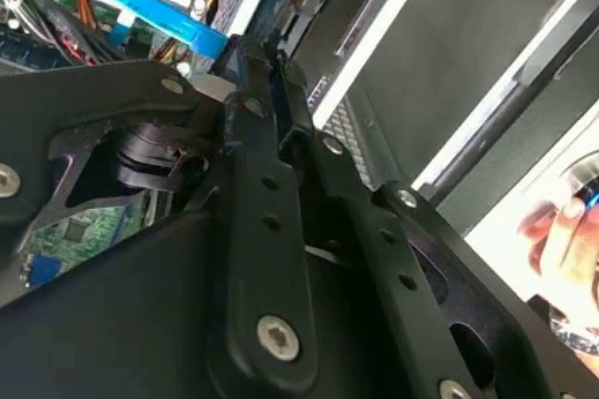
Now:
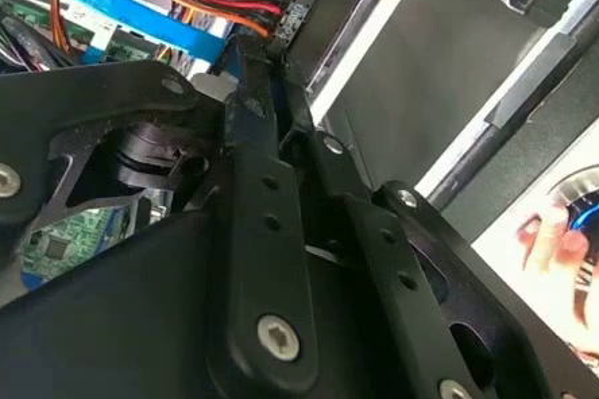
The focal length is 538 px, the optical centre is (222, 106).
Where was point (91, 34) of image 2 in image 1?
[116, 14]
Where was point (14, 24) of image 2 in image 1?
[44, 1]
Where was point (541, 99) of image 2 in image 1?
[569, 55]
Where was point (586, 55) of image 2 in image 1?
out of view
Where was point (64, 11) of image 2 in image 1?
out of view
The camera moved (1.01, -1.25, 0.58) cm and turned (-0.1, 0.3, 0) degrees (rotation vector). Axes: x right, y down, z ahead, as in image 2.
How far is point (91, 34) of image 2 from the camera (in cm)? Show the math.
Match in image 1: (116, 14)
Lens distortion: small
With the camera's turn undone = (116, 14) rotated by (0.1, -0.3, 0) degrees = (113, 13)
Shift in x = 113 - 91 = 22 px
Pixels from centre = 113 - 222 = -109 px
Depth = (focal length * move right - pixels from centre * move ahead) / shift = (538 * 1.01 - (-109) * 0.58) / 22 = (543.38 - (-63.22)) / 22 = 606.6 / 22 = 27.6 cm
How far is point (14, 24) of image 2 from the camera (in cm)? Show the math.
Match in image 1: (44, 1)
Lens distortion: small
With the camera's turn undone = (44, 1) rotated by (0.1, -0.3, 0) degrees = (41, 0)
Shift in x = 41 - 14 = 27 px
Pixels from centre = 41 - 222 = -181 px
Depth = (focal length * move right - pixels from centre * move ahead) / shift = (538 * 1.01 - (-181) * 0.58) / 27 = (543.38 - (-104.98)) / 27 = 648.36 / 27 = 24.0 cm
